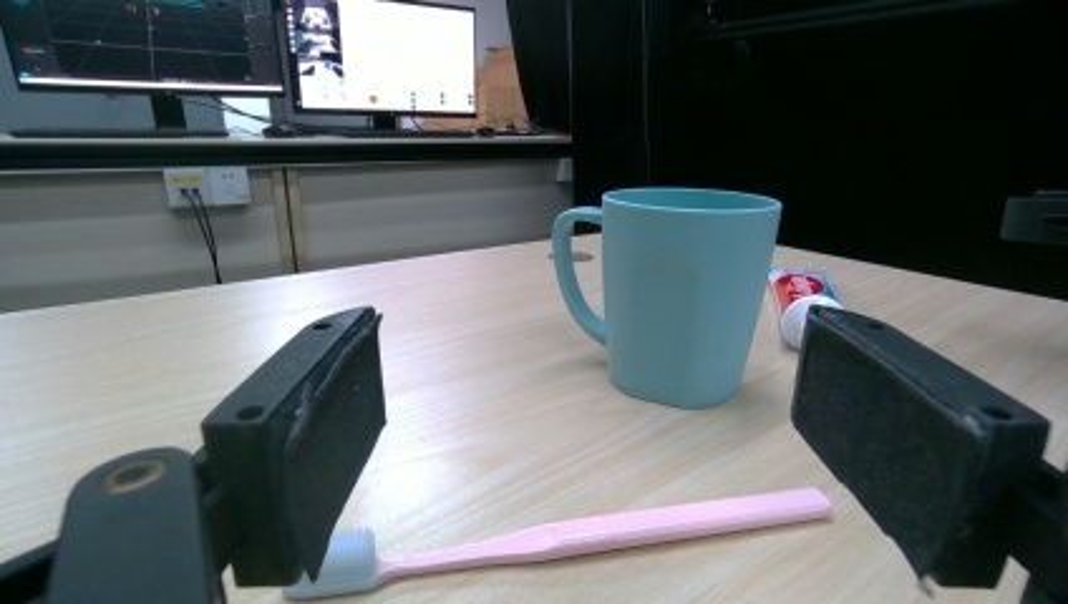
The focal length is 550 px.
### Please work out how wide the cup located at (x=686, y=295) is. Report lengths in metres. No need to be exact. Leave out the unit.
0.11

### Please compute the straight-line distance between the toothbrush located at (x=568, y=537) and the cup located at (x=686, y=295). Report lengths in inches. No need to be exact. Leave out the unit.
5

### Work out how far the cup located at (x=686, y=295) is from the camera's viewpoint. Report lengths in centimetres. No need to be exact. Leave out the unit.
25

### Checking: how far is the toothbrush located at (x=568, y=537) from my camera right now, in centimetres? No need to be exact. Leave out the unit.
18

